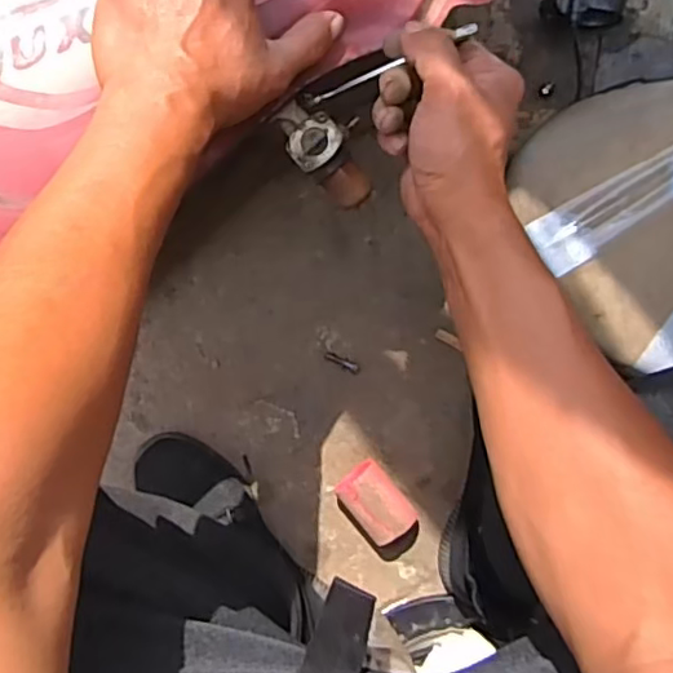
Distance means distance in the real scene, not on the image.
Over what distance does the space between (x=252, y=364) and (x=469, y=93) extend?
37.0cm

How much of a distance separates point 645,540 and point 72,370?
0.880 feet

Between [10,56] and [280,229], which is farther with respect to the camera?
[280,229]

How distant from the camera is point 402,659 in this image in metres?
0.60

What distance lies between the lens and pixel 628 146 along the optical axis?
0.56 meters

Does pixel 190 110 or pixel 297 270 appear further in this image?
pixel 297 270

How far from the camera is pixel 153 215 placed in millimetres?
322

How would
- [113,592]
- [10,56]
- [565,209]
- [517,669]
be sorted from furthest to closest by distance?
[565,209] → [517,669] → [10,56] → [113,592]

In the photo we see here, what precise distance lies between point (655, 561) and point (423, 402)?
1.175ft

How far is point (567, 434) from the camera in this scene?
1.230 feet

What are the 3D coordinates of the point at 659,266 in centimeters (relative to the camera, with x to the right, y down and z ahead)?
(23.7, -5.3, 55.5)

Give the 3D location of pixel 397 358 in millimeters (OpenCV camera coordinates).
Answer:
(55, 20, 690)

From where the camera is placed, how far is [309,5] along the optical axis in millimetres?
434

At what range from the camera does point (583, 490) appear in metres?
0.37

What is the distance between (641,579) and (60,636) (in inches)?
10.10

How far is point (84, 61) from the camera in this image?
1.312ft

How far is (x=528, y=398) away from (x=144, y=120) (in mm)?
244

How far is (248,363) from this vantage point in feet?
2.28

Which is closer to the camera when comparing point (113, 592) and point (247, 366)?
point (113, 592)

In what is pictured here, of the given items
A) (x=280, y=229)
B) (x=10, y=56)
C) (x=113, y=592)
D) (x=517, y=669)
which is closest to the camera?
(x=113, y=592)

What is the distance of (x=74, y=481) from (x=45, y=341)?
2.04 inches

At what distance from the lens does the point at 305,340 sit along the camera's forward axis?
2.270 ft

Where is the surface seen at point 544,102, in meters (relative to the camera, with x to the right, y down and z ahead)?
(0.184, -0.211, 0.658)
